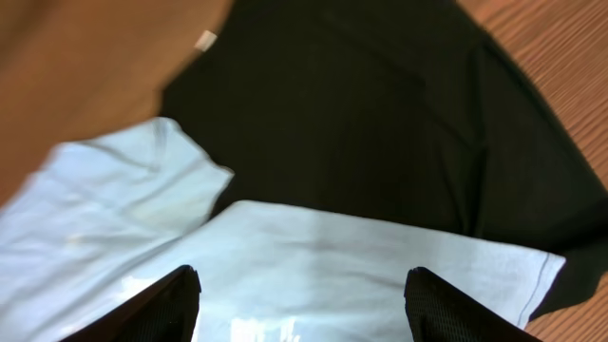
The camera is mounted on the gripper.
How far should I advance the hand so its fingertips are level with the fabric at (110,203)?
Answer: Something like 9.8 in.
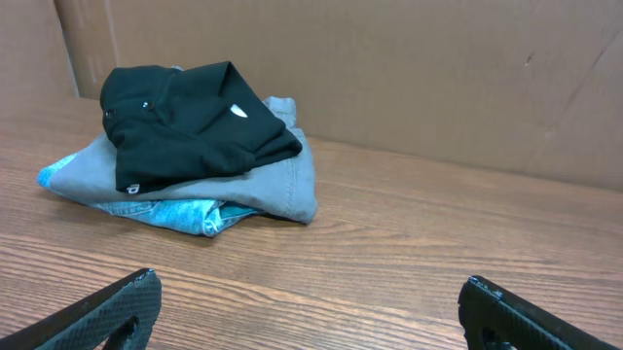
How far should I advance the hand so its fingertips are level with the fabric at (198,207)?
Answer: Something like 8.1 in.
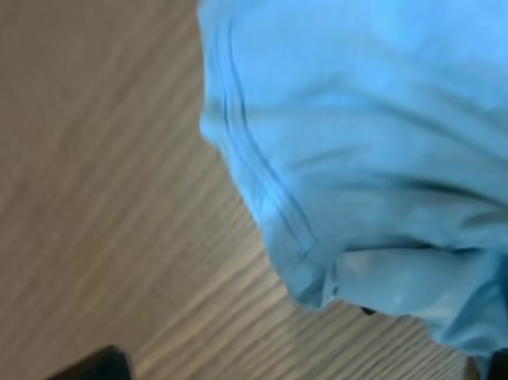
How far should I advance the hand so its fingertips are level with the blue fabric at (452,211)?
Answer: Something like 3.5 in.
